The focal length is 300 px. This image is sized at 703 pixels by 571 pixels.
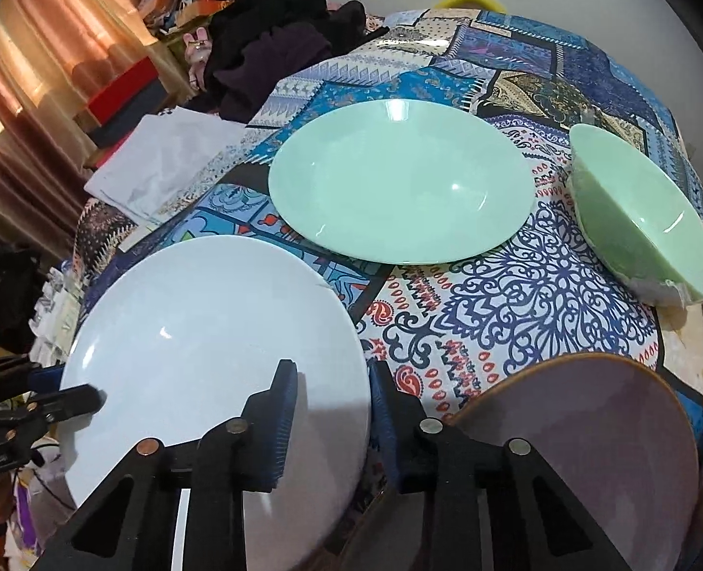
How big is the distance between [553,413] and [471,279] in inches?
2.99

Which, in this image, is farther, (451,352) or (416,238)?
(416,238)

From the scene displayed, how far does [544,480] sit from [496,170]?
19.4 cm

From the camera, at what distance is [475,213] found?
166 millimetres

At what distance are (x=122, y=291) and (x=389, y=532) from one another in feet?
0.659

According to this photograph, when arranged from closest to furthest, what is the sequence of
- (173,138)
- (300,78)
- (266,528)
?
(266,528)
(300,78)
(173,138)

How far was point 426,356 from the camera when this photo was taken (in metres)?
0.124

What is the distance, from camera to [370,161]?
0.210 meters

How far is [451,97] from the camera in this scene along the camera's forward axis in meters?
0.263

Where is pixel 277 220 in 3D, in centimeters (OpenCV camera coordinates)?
(-4.8, -4.3, 18.9)

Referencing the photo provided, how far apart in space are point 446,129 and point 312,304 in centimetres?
18.8

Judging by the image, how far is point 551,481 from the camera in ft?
0.160

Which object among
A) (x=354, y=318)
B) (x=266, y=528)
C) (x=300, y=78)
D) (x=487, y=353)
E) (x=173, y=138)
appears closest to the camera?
(x=266, y=528)

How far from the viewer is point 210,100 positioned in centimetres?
57.5

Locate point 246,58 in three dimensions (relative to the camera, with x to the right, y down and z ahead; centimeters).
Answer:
(-18.2, -42.2, 40.4)

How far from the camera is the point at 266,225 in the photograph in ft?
0.613

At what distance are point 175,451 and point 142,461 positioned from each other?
1.2cm

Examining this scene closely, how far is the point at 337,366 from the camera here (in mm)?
117

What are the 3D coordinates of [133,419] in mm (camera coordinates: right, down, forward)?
(-123, 75, 123)

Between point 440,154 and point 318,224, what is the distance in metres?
0.114

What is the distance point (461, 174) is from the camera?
0.626ft

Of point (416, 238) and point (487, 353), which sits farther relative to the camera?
point (416, 238)

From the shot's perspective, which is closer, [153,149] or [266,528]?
[266,528]
